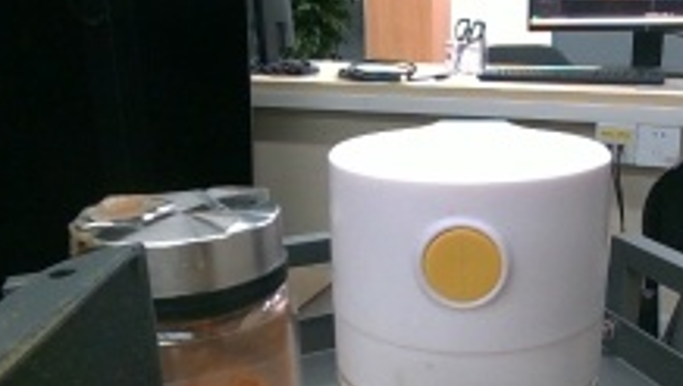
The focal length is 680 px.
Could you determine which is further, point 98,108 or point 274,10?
point 274,10

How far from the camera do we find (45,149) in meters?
1.579

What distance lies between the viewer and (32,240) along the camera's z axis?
1586mm

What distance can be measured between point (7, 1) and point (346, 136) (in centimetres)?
76.6

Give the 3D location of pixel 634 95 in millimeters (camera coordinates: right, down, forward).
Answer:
(633, -211, 1417)

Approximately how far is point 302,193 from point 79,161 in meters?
0.532

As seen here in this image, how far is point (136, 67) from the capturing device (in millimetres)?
1552

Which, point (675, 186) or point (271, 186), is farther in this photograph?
point (271, 186)

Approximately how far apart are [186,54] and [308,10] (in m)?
2.368

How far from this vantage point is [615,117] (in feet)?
4.606

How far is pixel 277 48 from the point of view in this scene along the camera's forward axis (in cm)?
212.5

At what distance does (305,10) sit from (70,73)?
7.653 ft

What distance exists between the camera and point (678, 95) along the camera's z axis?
4.464ft

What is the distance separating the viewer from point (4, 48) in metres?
1.484

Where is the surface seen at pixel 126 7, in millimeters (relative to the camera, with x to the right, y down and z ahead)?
(-448, -390, 1527)

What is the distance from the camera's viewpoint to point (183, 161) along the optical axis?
1.580 metres

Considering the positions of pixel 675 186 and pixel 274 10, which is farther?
pixel 274 10

